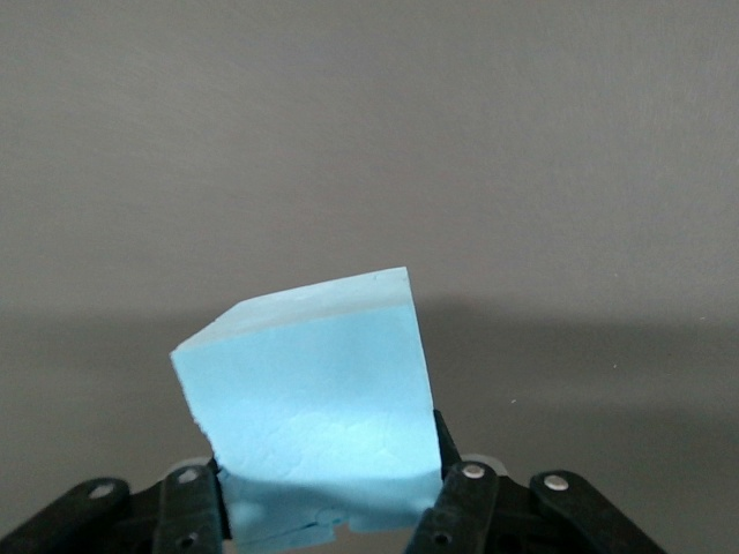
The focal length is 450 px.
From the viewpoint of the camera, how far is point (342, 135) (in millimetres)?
239

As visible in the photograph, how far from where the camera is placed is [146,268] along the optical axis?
253mm

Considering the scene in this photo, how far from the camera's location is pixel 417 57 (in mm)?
232

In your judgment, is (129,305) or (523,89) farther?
(129,305)

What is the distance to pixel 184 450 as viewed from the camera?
267mm

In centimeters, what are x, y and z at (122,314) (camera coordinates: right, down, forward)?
(-14.5, 1.9, 25.8)

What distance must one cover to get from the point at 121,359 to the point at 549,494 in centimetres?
24.6

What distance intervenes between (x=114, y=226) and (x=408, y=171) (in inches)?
6.59

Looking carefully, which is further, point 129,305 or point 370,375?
point 129,305

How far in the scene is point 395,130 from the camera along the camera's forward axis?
23.8 cm

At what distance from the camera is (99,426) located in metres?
0.267

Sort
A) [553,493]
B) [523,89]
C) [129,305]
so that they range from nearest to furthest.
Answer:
[553,493] → [523,89] → [129,305]

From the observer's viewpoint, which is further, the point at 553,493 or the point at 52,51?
the point at 52,51

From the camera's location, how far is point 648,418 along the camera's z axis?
0.835 ft

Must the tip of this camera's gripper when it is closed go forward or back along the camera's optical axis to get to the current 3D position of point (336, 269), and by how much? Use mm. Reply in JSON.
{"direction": "forward", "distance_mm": 85}

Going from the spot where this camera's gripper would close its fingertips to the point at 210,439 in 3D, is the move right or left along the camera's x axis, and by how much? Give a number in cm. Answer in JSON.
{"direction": "left", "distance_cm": 2.9}

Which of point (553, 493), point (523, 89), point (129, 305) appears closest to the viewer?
point (553, 493)

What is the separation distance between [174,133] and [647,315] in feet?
0.916

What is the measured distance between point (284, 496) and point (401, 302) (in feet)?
0.187

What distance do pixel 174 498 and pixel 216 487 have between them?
1.2 cm

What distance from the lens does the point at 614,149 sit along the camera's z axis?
9.26 inches

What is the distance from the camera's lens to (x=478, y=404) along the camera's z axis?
10.13 inches

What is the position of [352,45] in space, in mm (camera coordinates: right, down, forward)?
(-11, -124, 233)

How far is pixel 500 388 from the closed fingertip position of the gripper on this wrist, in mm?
123

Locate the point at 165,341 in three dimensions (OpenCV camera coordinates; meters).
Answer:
(-0.120, 0.034, 0.259)

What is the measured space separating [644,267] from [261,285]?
212mm

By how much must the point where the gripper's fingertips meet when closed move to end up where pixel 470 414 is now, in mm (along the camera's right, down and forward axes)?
(67, 15, 94)
